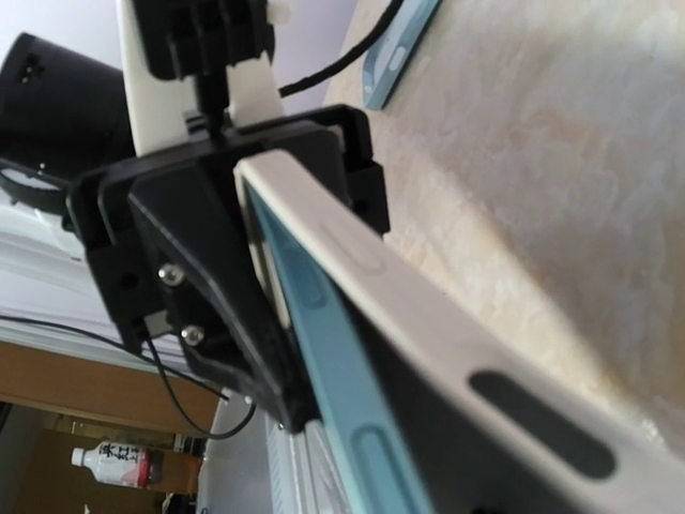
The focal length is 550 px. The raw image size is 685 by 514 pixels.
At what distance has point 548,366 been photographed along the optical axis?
0.570 feet

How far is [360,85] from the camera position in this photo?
0.485m

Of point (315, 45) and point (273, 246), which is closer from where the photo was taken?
point (273, 246)

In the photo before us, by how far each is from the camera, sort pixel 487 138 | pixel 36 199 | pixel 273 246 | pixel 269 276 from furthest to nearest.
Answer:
pixel 36 199, pixel 487 138, pixel 269 276, pixel 273 246

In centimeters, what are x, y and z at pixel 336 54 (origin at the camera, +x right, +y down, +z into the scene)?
(-0.1, -24.7, 64.3)

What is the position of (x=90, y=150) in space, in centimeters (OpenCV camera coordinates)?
(-10.1, -4.4, 21.0)

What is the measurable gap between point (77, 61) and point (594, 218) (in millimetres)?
208

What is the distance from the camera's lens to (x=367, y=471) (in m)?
0.061

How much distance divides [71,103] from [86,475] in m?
5.384

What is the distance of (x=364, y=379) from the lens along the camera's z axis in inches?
2.75

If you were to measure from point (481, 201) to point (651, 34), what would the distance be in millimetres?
104

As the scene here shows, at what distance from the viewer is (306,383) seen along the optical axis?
0.103 meters

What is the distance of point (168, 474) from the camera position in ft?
2.960

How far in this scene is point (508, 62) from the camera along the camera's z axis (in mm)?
240

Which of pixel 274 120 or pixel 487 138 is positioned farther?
pixel 487 138

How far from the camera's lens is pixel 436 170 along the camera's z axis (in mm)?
293

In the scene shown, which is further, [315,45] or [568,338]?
[315,45]

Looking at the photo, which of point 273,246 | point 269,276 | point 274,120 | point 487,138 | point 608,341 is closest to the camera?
point 273,246

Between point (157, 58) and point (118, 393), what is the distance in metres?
1.593

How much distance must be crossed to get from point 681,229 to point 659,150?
0.088ft

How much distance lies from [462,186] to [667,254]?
13.1 centimetres

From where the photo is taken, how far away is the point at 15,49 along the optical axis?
0.190 m

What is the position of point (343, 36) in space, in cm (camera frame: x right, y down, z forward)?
(0.7, -26.7, 63.5)
